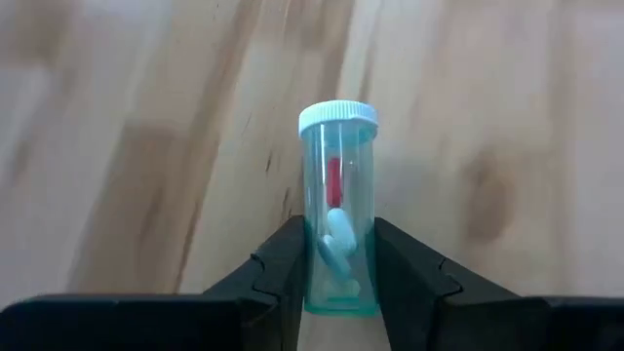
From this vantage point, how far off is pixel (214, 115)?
That's 13.9 centimetres.
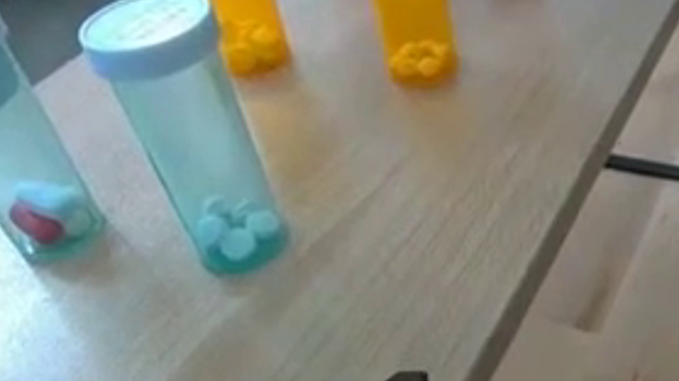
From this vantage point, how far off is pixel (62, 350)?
That's 19.2 centimetres.
